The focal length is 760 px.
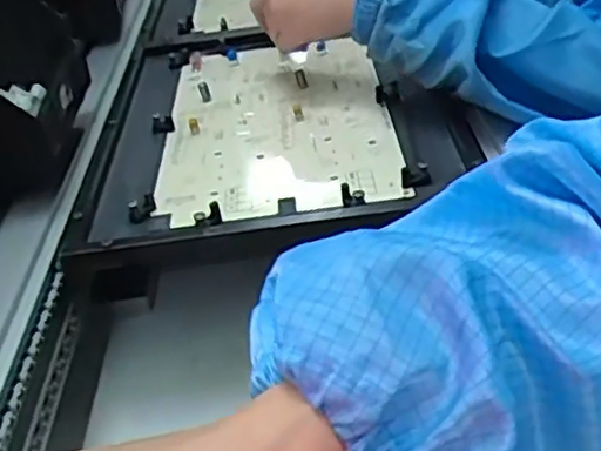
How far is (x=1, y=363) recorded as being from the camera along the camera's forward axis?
0.395m

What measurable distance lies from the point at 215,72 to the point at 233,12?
145mm

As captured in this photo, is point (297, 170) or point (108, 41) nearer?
point (297, 170)

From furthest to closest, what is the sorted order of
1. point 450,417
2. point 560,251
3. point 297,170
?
point 297,170 → point 560,251 → point 450,417

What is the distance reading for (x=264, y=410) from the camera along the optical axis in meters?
0.222

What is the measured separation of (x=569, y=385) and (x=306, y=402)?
0.080m

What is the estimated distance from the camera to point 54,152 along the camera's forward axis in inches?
20.14

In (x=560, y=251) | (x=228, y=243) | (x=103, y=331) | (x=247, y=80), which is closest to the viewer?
(x=560, y=251)

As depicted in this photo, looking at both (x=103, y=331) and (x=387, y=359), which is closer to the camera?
(x=387, y=359)

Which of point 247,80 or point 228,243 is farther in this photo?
point 247,80

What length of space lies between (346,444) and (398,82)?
42.4cm

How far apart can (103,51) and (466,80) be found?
393mm

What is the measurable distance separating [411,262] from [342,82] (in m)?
0.420

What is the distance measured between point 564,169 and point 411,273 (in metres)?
0.067

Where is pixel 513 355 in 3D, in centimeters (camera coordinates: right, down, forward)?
(6.6, 4.0, 23.3)

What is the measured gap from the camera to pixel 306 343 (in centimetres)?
21.4

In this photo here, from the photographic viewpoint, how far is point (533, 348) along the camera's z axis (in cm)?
22.6

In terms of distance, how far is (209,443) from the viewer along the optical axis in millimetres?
216

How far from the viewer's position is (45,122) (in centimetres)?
48.6

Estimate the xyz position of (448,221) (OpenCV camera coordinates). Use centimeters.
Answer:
(5.8, -0.2, 29.1)

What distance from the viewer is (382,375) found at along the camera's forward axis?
20.9 centimetres

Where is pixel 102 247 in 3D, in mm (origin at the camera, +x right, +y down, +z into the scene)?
(-119, 13, 461)

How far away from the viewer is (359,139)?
1.796ft
